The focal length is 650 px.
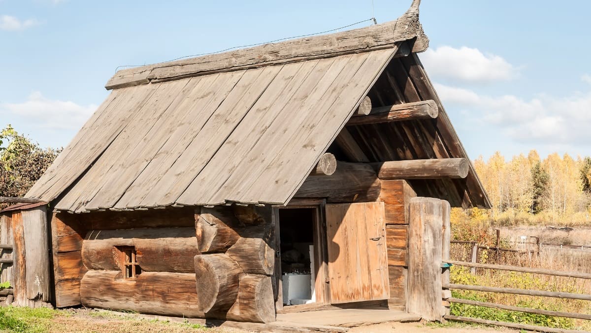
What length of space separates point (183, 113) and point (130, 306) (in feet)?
11.1

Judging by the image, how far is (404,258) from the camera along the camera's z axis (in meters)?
11.1

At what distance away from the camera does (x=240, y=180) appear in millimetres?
8672

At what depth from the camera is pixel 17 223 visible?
11070mm

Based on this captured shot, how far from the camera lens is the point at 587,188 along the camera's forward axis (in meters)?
59.1

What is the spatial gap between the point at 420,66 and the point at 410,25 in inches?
29.5

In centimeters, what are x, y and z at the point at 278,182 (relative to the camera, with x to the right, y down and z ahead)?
(-21, 20, 816)

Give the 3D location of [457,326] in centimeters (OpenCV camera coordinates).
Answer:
(255, 251, 1027)

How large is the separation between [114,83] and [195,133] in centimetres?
396

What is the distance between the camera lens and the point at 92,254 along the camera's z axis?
36.9 ft

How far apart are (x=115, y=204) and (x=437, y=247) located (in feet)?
16.9

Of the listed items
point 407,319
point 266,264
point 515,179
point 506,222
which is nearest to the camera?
point 266,264

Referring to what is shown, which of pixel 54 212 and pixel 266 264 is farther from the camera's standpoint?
pixel 54 212

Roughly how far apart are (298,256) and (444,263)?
14.0ft

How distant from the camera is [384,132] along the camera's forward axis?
11.3 metres

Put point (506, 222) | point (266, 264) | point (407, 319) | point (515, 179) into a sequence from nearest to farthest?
point (266, 264) < point (407, 319) < point (506, 222) < point (515, 179)

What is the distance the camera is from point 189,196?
8.94 m

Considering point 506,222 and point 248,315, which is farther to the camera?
point 506,222

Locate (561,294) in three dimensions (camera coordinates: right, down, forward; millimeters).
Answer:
(3752, 1805, 9219)

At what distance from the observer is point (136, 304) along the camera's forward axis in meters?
10.5

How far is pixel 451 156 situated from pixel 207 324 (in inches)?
197

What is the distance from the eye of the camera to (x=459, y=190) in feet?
39.1

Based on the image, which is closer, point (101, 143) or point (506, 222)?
point (101, 143)
